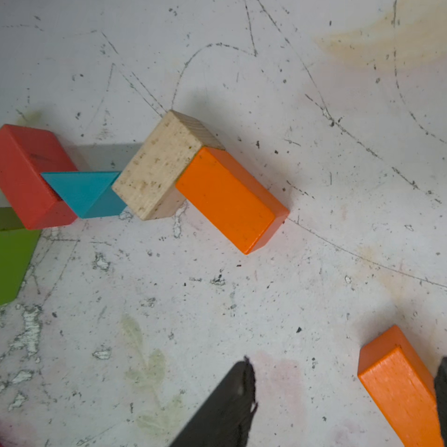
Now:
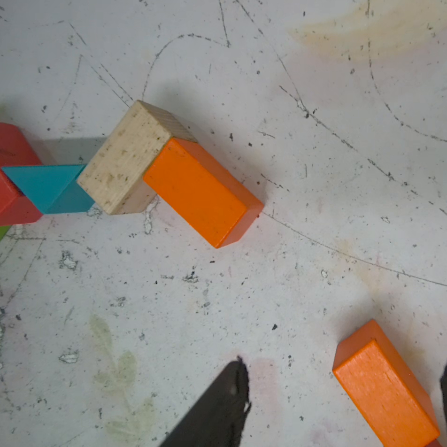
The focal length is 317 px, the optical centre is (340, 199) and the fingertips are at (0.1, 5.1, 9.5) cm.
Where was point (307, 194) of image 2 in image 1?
[332, 201]
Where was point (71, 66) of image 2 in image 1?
[103, 74]
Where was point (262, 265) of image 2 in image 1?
[287, 270]
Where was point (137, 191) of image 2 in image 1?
[168, 198]
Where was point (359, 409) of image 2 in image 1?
[383, 412]
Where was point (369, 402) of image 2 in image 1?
[393, 406]
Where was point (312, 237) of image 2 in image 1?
[337, 243]
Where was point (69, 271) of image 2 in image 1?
[102, 271]
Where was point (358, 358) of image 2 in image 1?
[382, 363]
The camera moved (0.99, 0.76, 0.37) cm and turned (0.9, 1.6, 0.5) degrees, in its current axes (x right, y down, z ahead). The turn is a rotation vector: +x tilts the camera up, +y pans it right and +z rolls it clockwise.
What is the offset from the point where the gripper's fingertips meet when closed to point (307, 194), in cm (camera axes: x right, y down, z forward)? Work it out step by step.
In image 1: (332, 201)
Lens distortion: small
Corrected for the turn = (332, 201) rotated by (-0.9, -1.6, -0.5) degrees = (323, 206)
Shift in x = 323 - 307 = 16 px
Pixels from centre = 323 - 340 = -17 px
Depth = (focal length * move right - pixels from centre * move ahead) / shift = (317 * 0.99 - (-17) * 0.37) / 16 = (313.83 - (-6.29)) / 16 = 320.12 / 16 = 20.0 cm
Right of the camera = (x - centre x) * depth / focal length = (307 - 340) * 20.0 / 317 = -2.1 cm
Down from the camera = (y - centre y) * depth / focal length = (194 - 199) * 20.0 / 317 = -0.3 cm
From the fingertips = (right, down, depth) - fingertips = (-2.1, -0.3, 20.0) - (0.1, 5.1, 9.5) = (-2.2, -5.4, 10.5) cm
Is that point where the fingertips would close? no
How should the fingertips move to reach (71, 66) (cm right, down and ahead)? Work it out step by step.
In image 1: (103, 74)
Lens distortion: small
Corrected for the turn = (103, 74) rotated by (-0.9, -1.6, -0.5) degrees = (89, 79)
Shift in x = 89 - 71 = 18 px
Pixels from centre = 89 - 340 = -251 px
Depth = (focal length * move right - pixels from centre * move ahead) / shift = (317 * 0.99 - (-251) * 0.37) / 18 = (313.83 - (-92.87)) / 18 = 406.7 / 18 = 22.6 cm
Right of the camera ~ -19.2 cm
Down from the camera ~ -8.8 cm
From the fingertips = (right, down, depth) - fingertips = (-19.2, -8.8, 22.6) - (0.1, 5.1, 9.5) = (-19.3, -13.9, 13.1) cm
Is that point where the fingertips would close? no
